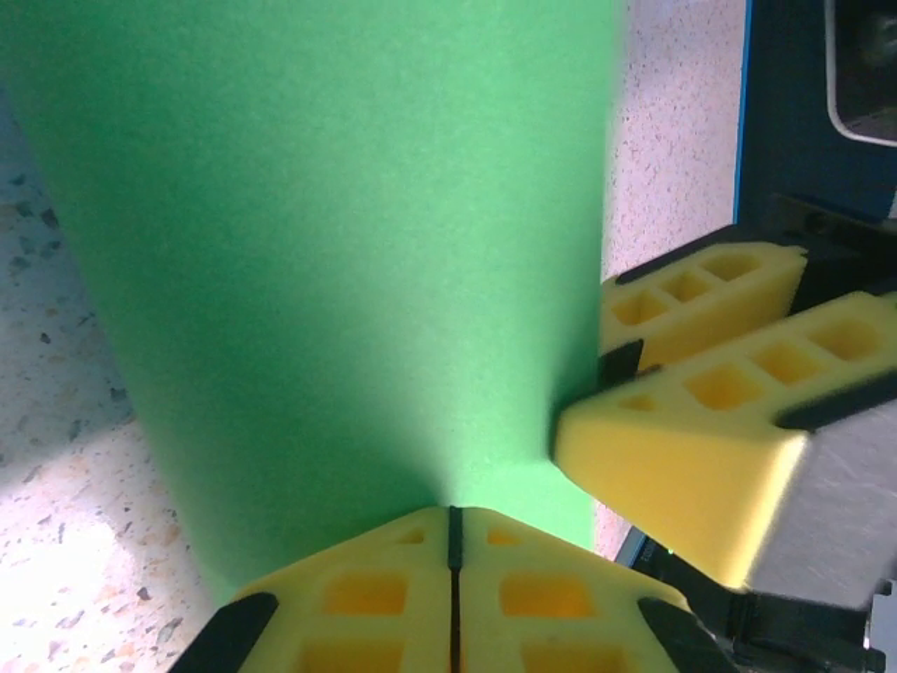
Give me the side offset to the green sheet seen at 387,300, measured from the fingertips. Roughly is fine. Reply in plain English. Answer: Something like 1 centimetre left.
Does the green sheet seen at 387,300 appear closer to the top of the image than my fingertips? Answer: Yes.
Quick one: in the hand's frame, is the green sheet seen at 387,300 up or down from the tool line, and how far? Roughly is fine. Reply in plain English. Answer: A correction of 4 centimetres up.
